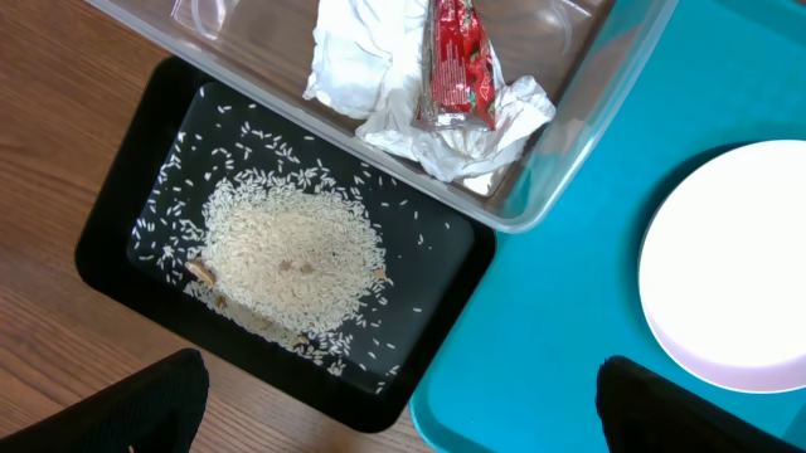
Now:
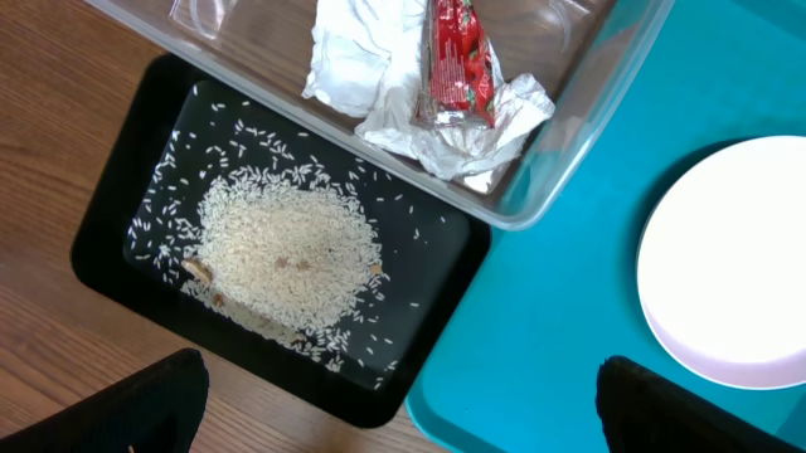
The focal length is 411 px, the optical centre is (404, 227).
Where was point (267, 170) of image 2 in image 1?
[272, 173]
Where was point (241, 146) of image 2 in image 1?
[246, 149]
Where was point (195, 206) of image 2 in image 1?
[200, 208]
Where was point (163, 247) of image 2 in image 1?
[166, 248]
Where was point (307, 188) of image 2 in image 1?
[313, 191]
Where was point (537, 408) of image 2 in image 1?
[539, 413]
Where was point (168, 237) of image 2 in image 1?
[172, 238]
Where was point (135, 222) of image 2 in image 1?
[139, 222]
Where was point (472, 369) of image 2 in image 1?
[475, 374]
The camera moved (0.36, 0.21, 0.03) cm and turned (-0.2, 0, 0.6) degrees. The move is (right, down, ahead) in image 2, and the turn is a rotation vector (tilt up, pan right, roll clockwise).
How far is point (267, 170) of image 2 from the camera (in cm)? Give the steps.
Same point in image 1: (272, 173)
Lens distortion: small
With the camera's turn undone = (272, 173) rotated by (0.2, 0, -0.6) degrees = (271, 173)
Parallax in x = 271 - 267 = 4 px, too small to triangulate
Depth by eye ≈ 32.1 cm
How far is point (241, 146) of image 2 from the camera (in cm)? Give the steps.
Same point in image 1: (246, 149)
Lens distortion: small
With the camera's turn undone = (246, 149) rotated by (0.2, 0, -0.6) degrees = (245, 149)
Parallax in x = 245 - 241 = 4 px, too small to triangulate
Depth by eye ≈ 32.0 cm
